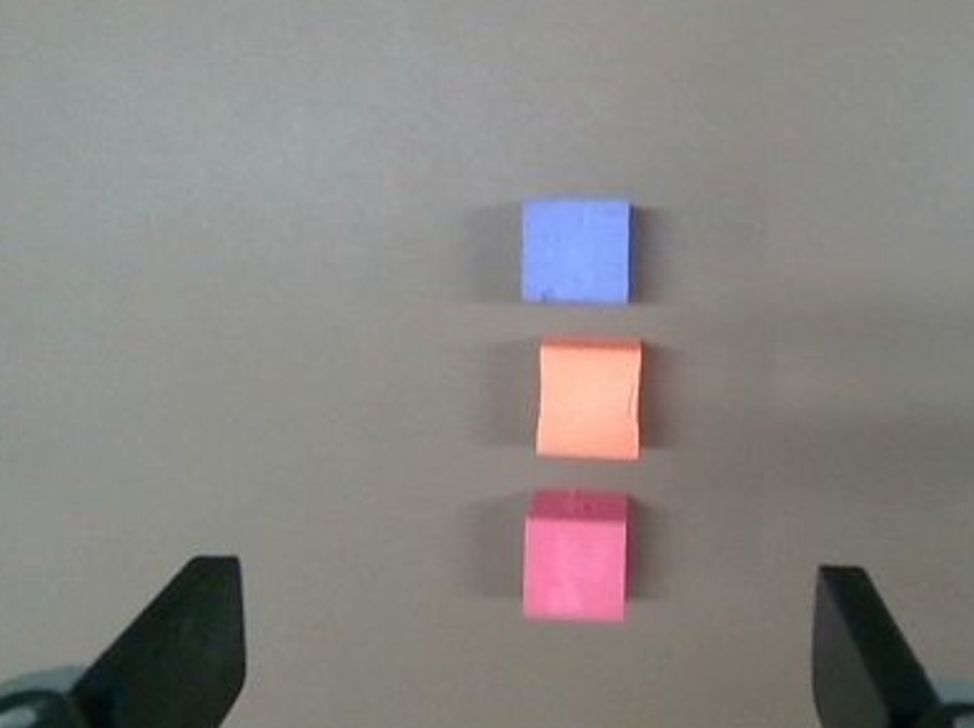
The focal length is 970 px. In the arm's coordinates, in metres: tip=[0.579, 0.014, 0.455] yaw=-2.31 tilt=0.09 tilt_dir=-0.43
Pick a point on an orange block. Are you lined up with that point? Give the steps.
Orange block: pixel (587, 374)
Spot straight below the gripper: (595, 359)
Offset right in the image ≈ -0.005 m
Offset up in the image ≈ -0.009 m
Image right, in the arm's axes = (cos(yaw), sin(yaw)) = (cos(-2.31), sin(-2.31)) = (-0.674, -0.739)
Image up, in the arm's axes = (-sin(yaw), cos(yaw)) = (0.739, -0.674)
Move = offset right × image right + offset up × image up = -0.005 × (-0.674, -0.739) + (-0.009) × (0.739, -0.674) = (-0.003, 0.010) m
Goal = tip + move = (0.579, 0.014) + (-0.003, 0.010) = (0.576, 0.024) m
Length of the move = √((-0.003)² + 0.010²) = 0.010 m
Lined up (within 0.02 m)? 0.010 < 0.02, so yes
